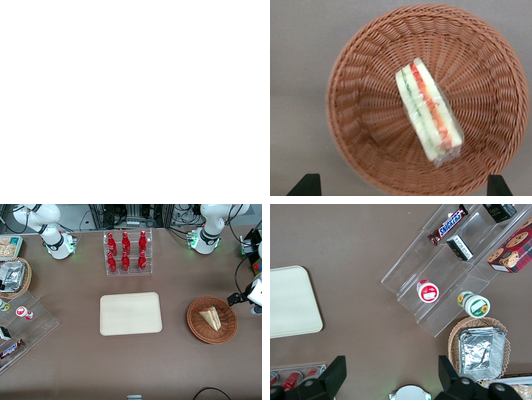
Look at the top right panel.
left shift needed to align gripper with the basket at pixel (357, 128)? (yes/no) yes
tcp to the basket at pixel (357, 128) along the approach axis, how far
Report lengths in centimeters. roughly 28.0cm
